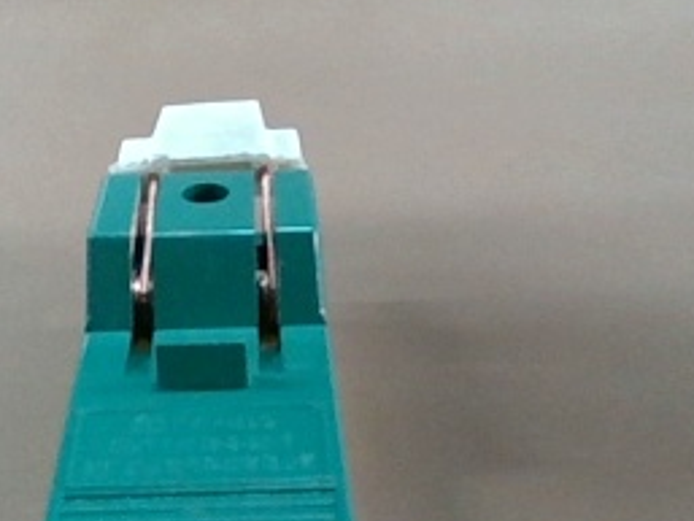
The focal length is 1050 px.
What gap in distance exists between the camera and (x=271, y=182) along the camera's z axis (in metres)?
0.198

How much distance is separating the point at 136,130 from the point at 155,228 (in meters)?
0.176

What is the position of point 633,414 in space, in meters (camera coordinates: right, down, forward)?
(0.058, 0.032, 0.217)

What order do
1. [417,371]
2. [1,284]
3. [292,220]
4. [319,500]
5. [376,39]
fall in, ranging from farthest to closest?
1. [376,39]
2. [1,284]
3. [417,371]
4. [292,220]
5. [319,500]

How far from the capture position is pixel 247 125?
0.220 meters

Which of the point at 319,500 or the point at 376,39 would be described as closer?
the point at 319,500

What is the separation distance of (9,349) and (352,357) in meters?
0.077

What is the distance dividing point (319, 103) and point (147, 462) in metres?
0.241

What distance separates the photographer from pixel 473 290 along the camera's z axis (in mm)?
260

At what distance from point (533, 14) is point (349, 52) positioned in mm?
100

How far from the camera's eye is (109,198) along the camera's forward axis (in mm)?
192

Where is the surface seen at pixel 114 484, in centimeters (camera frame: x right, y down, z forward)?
(-3.3, 3.2, 14.7)

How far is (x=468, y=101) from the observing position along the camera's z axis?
1.246ft

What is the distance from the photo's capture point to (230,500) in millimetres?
145

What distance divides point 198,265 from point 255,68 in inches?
9.48

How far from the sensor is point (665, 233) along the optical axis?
29.0 cm

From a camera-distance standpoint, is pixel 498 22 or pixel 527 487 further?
pixel 498 22

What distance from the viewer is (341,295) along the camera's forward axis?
25.7cm

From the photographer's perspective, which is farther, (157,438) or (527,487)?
(527,487)

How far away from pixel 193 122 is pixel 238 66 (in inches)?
7.66

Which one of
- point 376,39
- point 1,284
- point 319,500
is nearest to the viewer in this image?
point 319,500

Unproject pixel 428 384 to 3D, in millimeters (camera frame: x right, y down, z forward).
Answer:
(17, 26, 224)

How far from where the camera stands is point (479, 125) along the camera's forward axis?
358 mm
